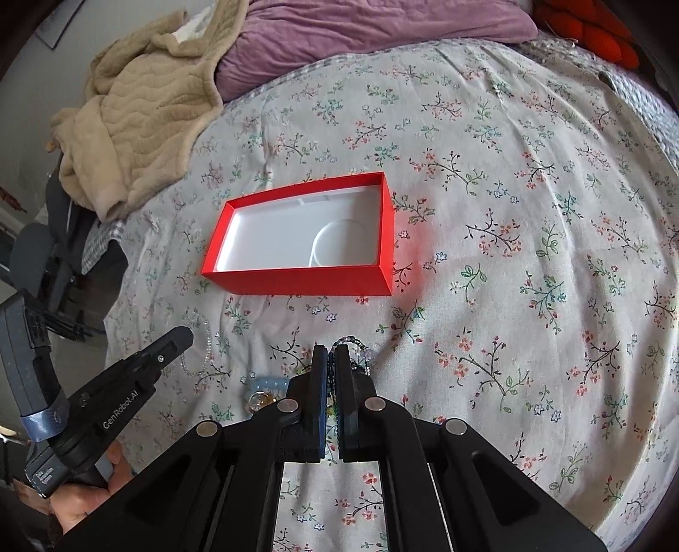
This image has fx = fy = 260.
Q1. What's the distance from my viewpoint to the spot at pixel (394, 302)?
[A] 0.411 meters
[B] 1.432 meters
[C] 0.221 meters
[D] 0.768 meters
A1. [C]

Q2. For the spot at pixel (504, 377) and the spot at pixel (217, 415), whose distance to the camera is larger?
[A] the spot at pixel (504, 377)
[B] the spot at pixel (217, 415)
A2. [B]

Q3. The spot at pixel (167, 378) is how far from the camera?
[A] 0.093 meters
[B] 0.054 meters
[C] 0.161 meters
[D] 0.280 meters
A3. [D]

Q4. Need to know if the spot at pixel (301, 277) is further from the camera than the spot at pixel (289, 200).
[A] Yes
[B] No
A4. [B]

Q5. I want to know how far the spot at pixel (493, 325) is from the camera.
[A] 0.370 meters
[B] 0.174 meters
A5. [B]

